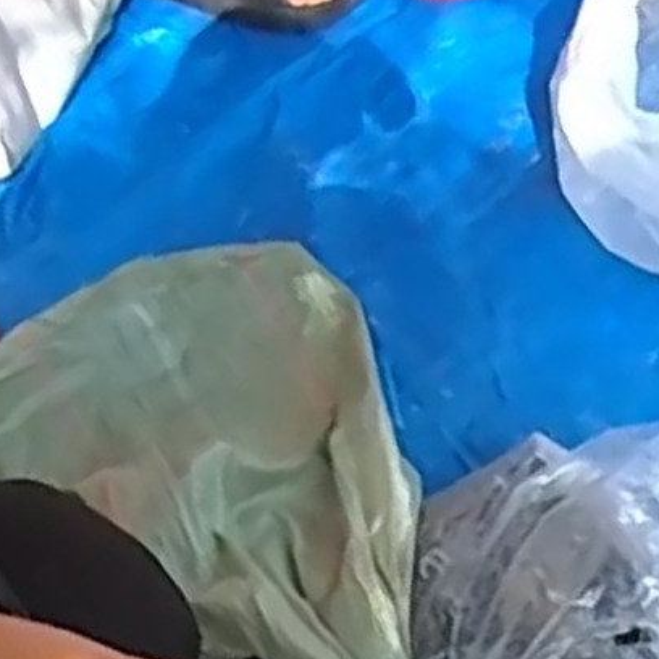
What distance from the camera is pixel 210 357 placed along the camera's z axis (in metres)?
0.97

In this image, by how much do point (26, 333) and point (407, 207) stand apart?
1.190ft

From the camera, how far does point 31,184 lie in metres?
1.12

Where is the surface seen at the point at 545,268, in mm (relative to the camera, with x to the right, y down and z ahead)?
(186, -53, 1052)

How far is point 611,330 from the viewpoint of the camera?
1.00 meters

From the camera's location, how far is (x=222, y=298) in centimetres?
97.4

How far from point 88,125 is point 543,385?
19.47 inches

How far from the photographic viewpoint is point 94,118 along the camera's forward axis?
1.15 meters

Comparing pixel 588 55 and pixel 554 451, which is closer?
pixel 554 451

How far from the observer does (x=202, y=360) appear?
972mm

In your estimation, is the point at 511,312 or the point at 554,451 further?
the point at 511,312

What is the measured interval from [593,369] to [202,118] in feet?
1.47

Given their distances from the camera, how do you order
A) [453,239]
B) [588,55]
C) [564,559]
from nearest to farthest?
[564,559] < [588,55] < [453,239]

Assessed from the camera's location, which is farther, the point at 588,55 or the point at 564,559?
the point at 588,55

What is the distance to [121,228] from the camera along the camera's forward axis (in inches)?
42.65

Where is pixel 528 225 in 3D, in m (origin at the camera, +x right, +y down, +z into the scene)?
(0.177, -0.093, 1.084)

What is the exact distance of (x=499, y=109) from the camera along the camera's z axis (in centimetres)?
115.8

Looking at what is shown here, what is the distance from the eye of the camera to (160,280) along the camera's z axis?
3.231 ft

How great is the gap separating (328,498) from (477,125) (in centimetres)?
44.0

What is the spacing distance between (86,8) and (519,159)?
0.44 meters

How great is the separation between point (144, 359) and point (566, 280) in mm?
360

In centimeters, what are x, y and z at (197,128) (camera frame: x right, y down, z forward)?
(-12.6, -19.2, 116.1)

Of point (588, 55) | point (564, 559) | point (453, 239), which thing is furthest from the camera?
point (453, 239)
